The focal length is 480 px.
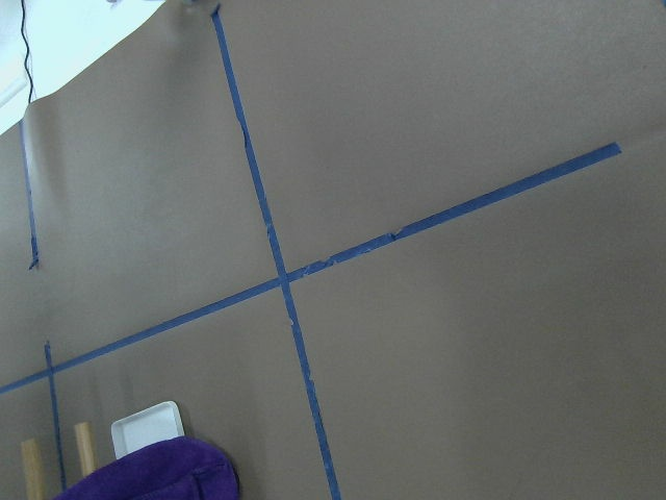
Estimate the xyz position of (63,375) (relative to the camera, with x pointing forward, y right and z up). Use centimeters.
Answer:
(65.5, -36.9, -17.3)

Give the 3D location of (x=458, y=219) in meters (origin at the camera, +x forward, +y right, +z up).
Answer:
(0.426, 0.110, 0.026)

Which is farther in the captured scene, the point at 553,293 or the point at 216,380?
the point at 216,380

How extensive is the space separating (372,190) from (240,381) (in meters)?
0.25

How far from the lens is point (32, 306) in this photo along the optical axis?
0.70 m

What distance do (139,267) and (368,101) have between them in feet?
1.15

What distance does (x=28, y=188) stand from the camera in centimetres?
73.9

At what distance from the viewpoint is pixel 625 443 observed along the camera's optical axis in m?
0.35

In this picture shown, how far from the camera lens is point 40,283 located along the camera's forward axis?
70.0 centimetres

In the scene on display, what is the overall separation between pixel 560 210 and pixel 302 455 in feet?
1.08

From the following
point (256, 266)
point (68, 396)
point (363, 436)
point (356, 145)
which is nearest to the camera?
point (363, 436)

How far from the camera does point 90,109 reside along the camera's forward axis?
0.69 m

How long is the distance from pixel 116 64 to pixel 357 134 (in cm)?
40.4

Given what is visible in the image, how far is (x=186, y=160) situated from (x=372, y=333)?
316 mm

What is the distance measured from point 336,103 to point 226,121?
14.6 centimetres

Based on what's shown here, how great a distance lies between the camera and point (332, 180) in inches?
19.30

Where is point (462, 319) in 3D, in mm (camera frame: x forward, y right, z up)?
(415, 111, -61)

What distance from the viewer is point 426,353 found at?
42.7cm

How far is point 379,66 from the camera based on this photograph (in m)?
0.48

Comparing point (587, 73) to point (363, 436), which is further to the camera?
point (363, 436)

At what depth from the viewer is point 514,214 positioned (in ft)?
1.33

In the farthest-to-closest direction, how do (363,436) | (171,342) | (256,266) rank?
1. (171,342)
2. (256,266)
3. (363,436)

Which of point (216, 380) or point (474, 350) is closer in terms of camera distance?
point (474, 350)
